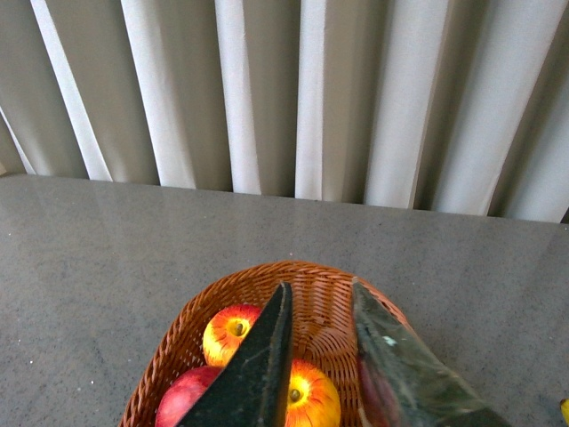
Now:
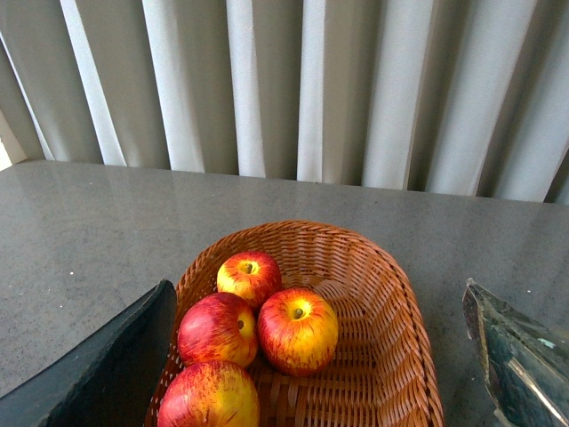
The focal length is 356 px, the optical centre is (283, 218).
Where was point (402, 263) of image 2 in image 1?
[409, 303]
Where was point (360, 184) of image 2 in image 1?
[363, 202]
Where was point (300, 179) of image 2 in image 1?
[298, 196]
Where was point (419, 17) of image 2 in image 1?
[430, 25]
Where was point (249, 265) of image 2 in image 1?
[239, 324]
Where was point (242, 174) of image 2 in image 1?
[236, 191]
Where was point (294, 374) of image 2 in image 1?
out of view
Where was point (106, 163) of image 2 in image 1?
[91, 177]
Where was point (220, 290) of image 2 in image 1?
[205, 356]
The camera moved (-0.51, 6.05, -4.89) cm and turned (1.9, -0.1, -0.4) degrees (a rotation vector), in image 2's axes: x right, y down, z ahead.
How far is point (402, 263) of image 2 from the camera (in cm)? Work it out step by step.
Match in image 1: (409, 303)
Lens distortion: small
With the camera's turn undone = (409, 303) rotated by (-1.9, 0.1, 0.4) degrees = (410, 317)
Shift in y = 317 - 263 = 54 px
Pixels from centre = 317 - 218 = 99 px
Depth = (focal length * move down - pixels from centre * move ahead) / shift = (356 * 6.05 - 99 * (-4.89)) / 54 = (2153.8 - (-484.11)) / 54 = 2637.91 / 54 = 48.9 cm
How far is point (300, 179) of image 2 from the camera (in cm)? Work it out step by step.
Match in image 1: (298, 196)
Lens distortion: small
With the camera's turn undone = (298, 196) rotated by (-1.9, 0.1, 0.4) degrees = (299, 208)
Shift in y = 208 - 179 = 29 px
Pixels from centre = 208 - 218 = -10 px
Depth = (focal length * move down - pixels from centre * move ahead) / shift = (356 * 6.05 - (-10) * (-4.89)) / 29 = (2153.8 - 48.9) / 29 = 2104.9 / 29 = 72.6 cm
